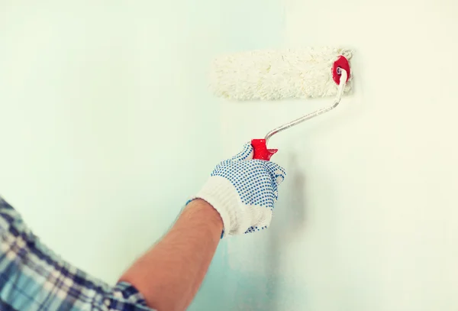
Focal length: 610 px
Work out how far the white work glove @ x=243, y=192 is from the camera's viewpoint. Approximately 950 millimetres.
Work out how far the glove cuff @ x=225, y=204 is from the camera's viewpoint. Approximately 929 millimetres.
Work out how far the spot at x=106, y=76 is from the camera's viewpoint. Approximately 1151 millimetres.
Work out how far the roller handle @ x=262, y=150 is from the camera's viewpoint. Approximately 1018 millimetres.
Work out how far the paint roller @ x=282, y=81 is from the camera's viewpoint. Approximately 1039 millimetres.
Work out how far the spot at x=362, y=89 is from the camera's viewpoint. Approximately 1010 millimetres.
